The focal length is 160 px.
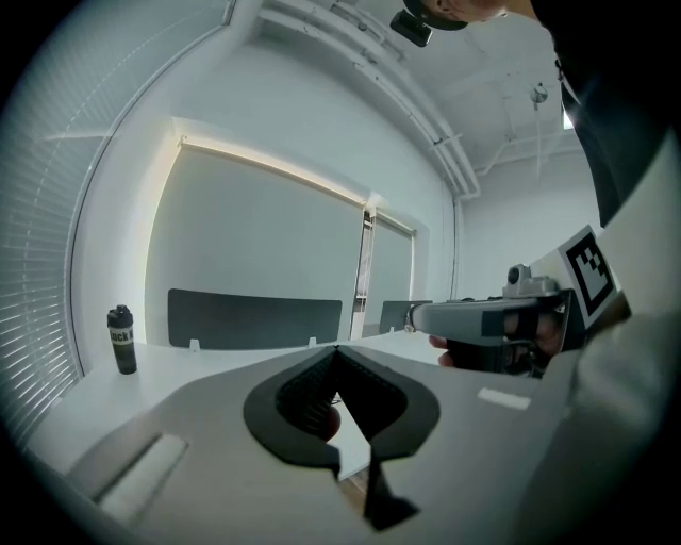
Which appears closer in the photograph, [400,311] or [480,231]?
[400,311]

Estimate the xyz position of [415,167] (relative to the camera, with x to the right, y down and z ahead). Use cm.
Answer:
(91.9, -126.1, 165.4)

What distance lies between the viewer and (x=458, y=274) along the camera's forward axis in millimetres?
2382

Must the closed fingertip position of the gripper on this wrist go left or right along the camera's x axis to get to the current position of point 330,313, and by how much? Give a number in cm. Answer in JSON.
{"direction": "left", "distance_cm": 6.0}

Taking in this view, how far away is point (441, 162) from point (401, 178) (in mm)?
1326

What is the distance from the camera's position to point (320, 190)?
41.12 inches

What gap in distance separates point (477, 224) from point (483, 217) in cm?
17.3

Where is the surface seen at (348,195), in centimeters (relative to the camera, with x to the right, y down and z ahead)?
(6.7, -59.3, 118.6)

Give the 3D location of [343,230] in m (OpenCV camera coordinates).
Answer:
(0.023, -0.298, 1.153)

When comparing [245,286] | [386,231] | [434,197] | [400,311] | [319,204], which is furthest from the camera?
[434,197]

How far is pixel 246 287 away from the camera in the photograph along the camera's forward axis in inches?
30.83

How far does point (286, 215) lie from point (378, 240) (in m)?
0.843

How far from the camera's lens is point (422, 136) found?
1.644m

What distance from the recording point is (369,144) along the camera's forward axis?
3.840 feet

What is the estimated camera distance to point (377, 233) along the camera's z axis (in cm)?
141.9

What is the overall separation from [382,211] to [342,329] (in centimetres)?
110.4

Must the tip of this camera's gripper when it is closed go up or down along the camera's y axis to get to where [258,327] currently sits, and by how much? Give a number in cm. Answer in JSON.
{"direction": "down", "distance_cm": 19.7}

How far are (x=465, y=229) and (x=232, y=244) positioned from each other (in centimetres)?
352.3

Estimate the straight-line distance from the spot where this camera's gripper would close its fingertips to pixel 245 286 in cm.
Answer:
84.3

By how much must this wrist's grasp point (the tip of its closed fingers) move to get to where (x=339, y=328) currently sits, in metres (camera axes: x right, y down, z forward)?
(-0.008, 0.371, 1.035)

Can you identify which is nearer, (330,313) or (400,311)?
(330,313)

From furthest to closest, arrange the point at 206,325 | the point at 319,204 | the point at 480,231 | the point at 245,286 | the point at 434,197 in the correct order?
1. the point at 480,231
2. the point at 434,197
3. the point at 319,204
4. the point at 245,286
5. the point at 206,325

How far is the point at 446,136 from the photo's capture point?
1436mm

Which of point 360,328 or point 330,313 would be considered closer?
point 330,313

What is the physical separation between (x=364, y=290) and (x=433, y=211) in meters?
1.506

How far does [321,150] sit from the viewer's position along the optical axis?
2.922 ft

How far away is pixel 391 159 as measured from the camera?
1350mm
